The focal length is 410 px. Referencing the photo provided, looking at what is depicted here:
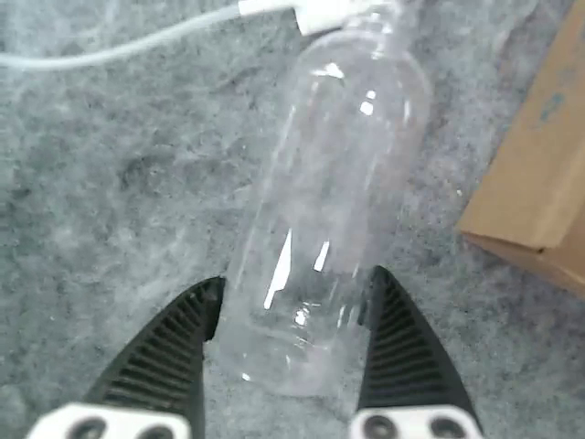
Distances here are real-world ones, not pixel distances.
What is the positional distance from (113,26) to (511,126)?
5.36 inches

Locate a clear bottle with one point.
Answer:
[335, 183]

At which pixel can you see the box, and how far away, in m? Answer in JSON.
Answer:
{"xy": [539, 183], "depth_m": 0.091}

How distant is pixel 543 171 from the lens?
3.63 inches

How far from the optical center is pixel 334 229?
130mm

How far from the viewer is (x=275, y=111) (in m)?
0.139

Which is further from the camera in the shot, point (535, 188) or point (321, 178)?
point (321, 178)

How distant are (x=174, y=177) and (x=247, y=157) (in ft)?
0.086

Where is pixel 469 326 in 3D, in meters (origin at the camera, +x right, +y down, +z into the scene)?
(0.054, 0.035, 0.135)

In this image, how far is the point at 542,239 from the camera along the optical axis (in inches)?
3.22

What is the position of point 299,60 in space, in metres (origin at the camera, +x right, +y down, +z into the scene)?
(-0.001, -0.053, 0.138)

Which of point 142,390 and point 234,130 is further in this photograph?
point 234,130

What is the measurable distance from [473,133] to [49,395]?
0.171 meters

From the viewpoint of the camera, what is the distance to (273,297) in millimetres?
133

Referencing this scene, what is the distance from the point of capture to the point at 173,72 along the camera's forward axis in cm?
14.1

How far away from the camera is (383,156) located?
0.134 m

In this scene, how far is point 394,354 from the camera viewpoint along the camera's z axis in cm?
9.5

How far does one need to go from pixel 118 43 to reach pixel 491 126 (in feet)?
0.420
